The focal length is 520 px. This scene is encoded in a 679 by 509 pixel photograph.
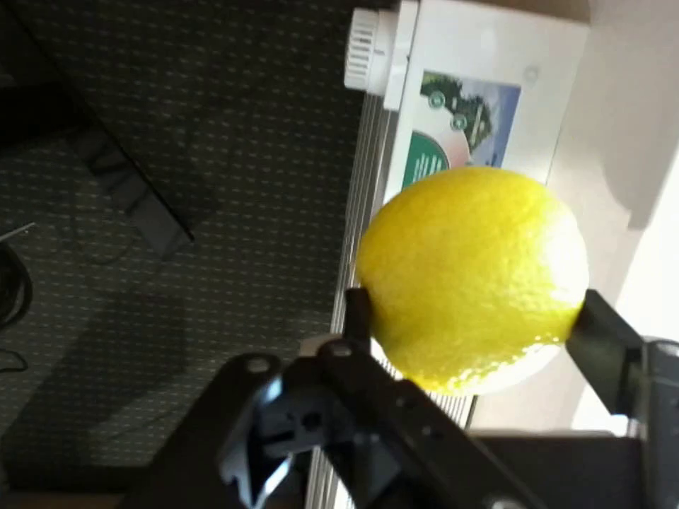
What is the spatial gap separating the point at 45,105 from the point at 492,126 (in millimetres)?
746

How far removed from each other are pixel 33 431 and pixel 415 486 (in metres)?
1.469

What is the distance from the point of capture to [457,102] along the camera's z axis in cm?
39.2

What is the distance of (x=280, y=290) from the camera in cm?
114.5

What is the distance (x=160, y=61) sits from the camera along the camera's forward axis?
3.156 ft

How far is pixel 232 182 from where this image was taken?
3.445 ft

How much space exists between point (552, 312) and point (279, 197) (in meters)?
0.948

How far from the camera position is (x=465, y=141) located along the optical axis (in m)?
0.402

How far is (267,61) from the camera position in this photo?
96.2cm

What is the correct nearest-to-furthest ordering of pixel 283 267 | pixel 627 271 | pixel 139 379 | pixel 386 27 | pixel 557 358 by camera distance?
pixel 627 271, pixel 557 358, pixel 386 27, pixel 283 267, pixel 139 379

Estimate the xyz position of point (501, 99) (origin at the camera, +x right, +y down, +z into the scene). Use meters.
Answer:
(0.124, -0.119, 0.390)

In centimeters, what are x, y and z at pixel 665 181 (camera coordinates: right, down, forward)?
(15.8, -3.6, 24.1)

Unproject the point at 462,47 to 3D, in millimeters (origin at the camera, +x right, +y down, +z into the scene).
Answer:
(91, -153, 378)

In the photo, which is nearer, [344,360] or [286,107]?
[344,360]

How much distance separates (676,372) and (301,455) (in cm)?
119.7

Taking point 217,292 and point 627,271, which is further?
point 217,292

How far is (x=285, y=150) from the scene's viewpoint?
1026mm

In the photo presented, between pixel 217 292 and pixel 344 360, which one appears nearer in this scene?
pixel 344 360

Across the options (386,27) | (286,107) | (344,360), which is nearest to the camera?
(344,360)

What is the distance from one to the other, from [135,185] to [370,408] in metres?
1.015

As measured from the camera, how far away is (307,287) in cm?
114.2

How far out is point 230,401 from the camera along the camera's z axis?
0.103 metres

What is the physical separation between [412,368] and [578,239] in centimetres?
6.3
